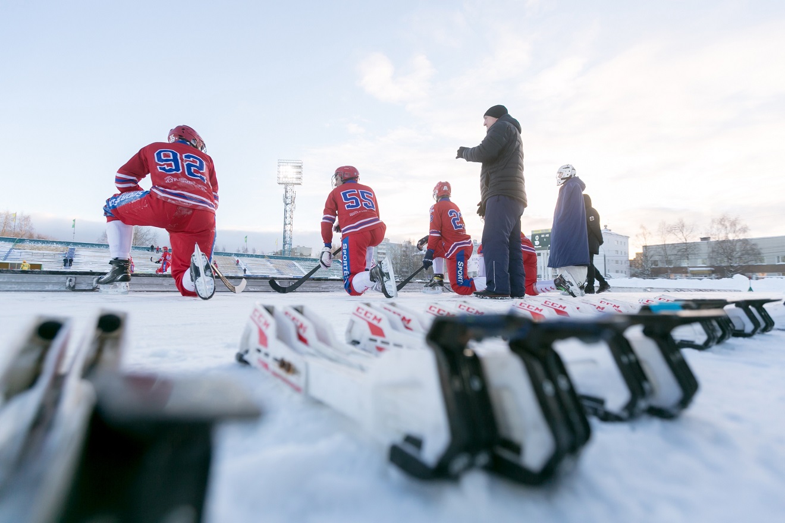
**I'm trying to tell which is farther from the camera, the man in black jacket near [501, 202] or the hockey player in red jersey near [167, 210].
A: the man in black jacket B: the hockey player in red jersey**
A

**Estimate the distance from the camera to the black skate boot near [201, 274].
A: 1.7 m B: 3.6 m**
B

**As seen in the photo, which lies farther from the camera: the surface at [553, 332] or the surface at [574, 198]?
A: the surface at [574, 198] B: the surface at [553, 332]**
A

